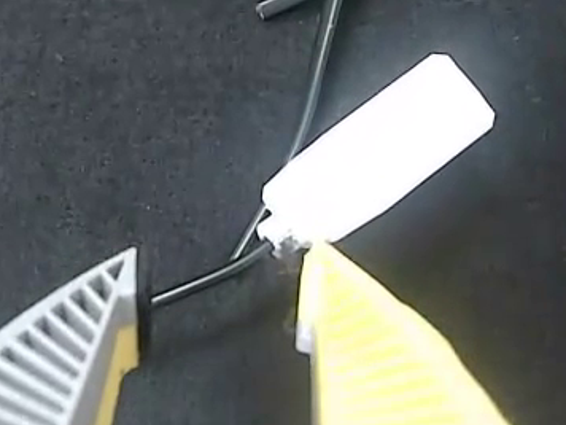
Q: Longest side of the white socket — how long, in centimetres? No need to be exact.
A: About 6 centimeters.
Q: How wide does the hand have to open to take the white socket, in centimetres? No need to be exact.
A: About 2 centimeters.
